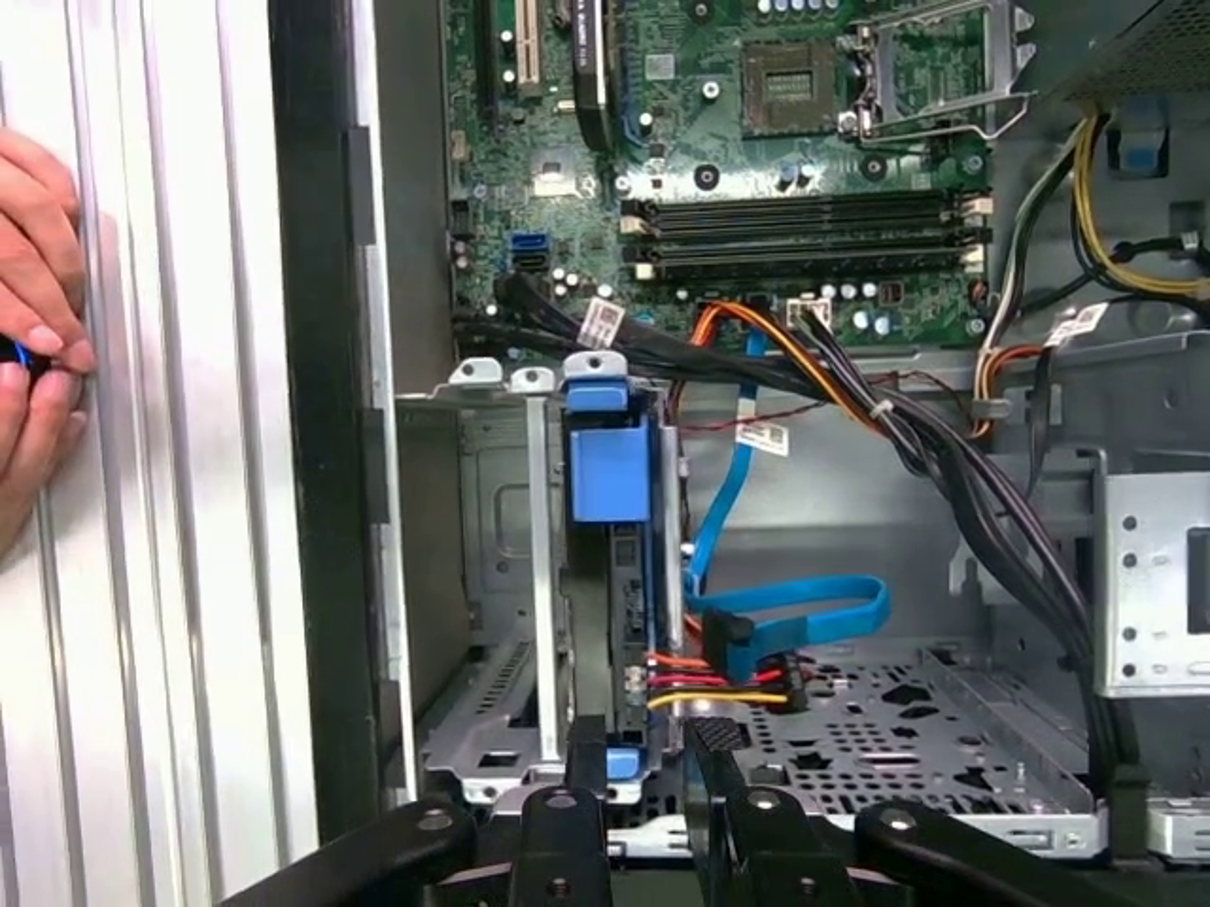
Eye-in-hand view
Ignore everything else; how wide is the blue plastic latch near (611, 458)? (in millimeters) 22mm
From this vantage point, how far off is the motherboard near (662, 155)? (in millimeters) 345mm
